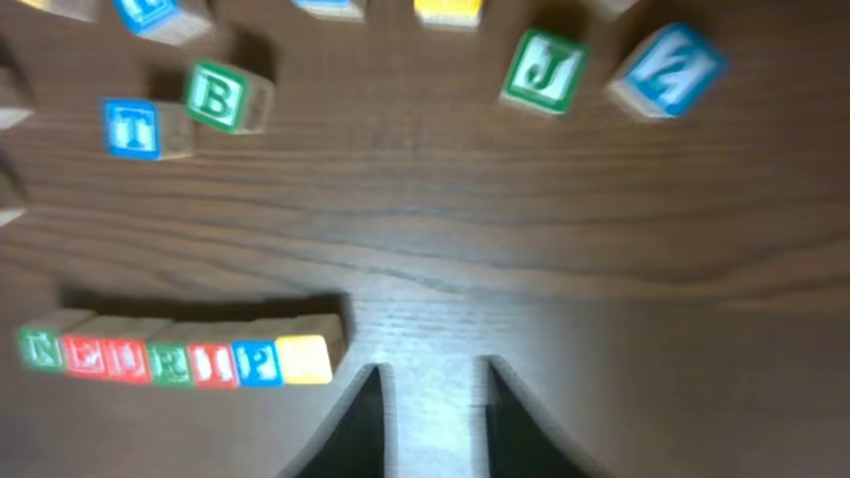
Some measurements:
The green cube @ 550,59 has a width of 3.1 cm.
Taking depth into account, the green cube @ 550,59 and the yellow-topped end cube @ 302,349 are 20.3 cm apart.
